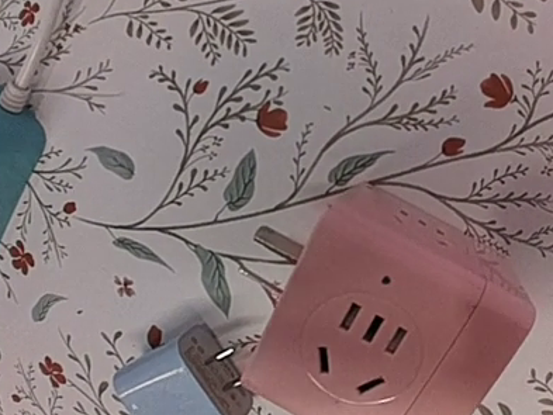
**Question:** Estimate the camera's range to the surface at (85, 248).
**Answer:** ~0.211m

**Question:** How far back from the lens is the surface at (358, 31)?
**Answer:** ~0.160m

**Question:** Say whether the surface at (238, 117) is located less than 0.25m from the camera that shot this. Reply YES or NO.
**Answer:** YES

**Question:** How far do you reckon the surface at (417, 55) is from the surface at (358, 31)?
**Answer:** ~0.023m

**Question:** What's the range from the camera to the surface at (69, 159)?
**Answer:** ~0.208m

